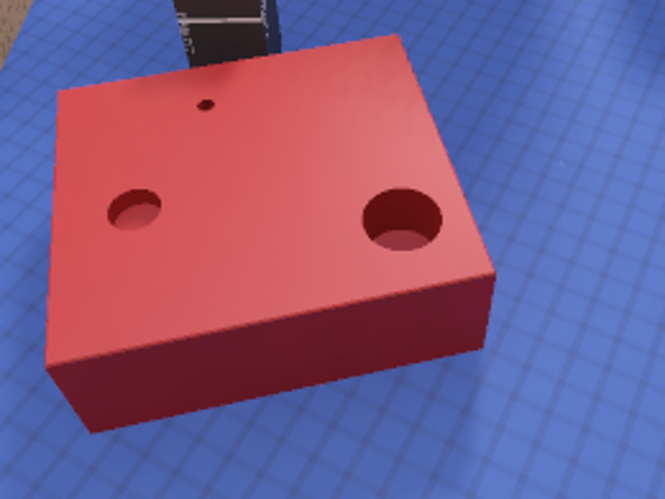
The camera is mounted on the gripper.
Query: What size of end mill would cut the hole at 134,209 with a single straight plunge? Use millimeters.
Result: 14 mm
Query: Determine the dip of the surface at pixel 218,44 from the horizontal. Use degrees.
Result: 90°
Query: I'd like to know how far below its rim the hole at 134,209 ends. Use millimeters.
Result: 6 mm
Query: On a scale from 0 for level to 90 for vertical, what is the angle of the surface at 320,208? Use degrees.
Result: 0°
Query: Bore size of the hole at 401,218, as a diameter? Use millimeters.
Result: 20 mm
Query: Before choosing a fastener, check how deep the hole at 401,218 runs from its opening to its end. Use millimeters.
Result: 18 mm
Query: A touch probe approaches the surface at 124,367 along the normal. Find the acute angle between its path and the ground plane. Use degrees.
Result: 0°
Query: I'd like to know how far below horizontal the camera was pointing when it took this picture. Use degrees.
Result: 54°
